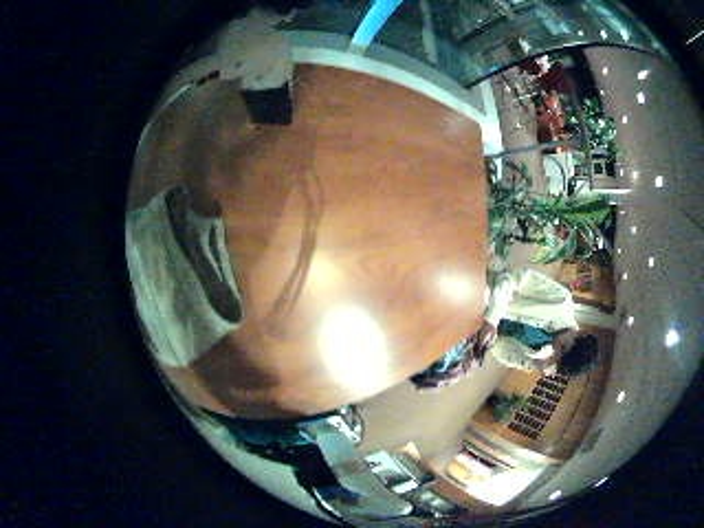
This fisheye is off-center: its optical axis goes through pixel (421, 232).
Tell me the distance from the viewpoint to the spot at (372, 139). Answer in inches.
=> The depth is 9.0in.
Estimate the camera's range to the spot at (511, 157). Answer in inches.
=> 87.9in or so.
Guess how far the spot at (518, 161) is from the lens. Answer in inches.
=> Its depth is about 90.3in.
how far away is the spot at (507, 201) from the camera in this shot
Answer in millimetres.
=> The camera is 711mm from the spot at (507, 201).
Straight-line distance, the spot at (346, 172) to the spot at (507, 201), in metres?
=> ~0.711m
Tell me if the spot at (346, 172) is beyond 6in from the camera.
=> yep
